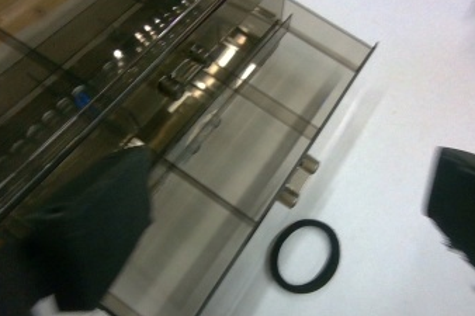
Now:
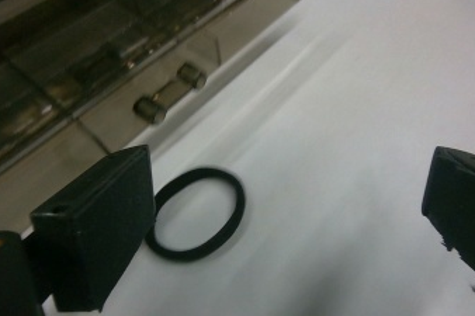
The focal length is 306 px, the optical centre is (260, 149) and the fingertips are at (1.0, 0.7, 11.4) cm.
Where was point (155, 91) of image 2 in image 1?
[284, 181]
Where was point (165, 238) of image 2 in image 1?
[286, 274]
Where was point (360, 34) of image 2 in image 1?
[393, 88]
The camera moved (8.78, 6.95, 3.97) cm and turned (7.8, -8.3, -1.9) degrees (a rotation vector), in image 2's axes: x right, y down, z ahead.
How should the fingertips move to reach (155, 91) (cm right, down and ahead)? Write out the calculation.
Match in image 1: (284, 181)
Lens distortion: small
With the camera's turn undone = (284, 181) rotated by (-7.8, 8.3, 1.9) degrees = (329, 227)
Shift in x = 329 - 155 = 174 px
Pixels from centre = 329 - 260 = 69 px
Depth = (focal length * move right - pixels from centre * move ahead) / shift = (306 * 8.78 - 69 * 3.97) / 174 = (2686.68 - 273.93) / 174 = 2412.75 / 174 = 13.9 cm
Right of the camera = (x - centre x) * depth / focal length = (155 - 260) * 13.9 / 306 = -4.8 cm
Down from the camera = (y - centre y) * depth / focal length = (91 - 149) * 13.9 / 306 = -2.6 cm
Offset = (right, down, depth) - fingertips = (-4.8, -2.6, 13.9) - (1.0, 0.7, 11.4) = (-5.8, -3.3, 2.5) cm
Between the fingers? no
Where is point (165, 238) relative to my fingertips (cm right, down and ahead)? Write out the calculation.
Match in image 1: (286, 274)
Lens distortion: small
With the camera's turn undone = (286, 274) rotated by (-7.8, 8.3, 1.9) degrees = (330, 331)
Shift in x = 330 - 165 = 165 px
Pixels from centre = 330 - 260 = 70 px
Depth = (focal length * move right - pixels from centre * move ahead) / shift = (306 * 8.78 - 70 * 3.97) / 165 = (2686.68 - 277.9) / 165 = 2408.78 / 165 = 14.6 cm
Right of the camera = (x - centre x) * depth / focal length = (165 - 260) * 14.6 / 306 = -4.5 cm
Down from the camera = (y - centre y) * depth / focal length = (238 - 149) * 14.6 / 306 = 4.2 cm
Offset = (right, down, depth) - fingertips = (-4.5, 4.2, 14.6) - (1.0, 0.7, 11.4) = (-5.5, 3.5, 3.2) cm
Between the fingers? no
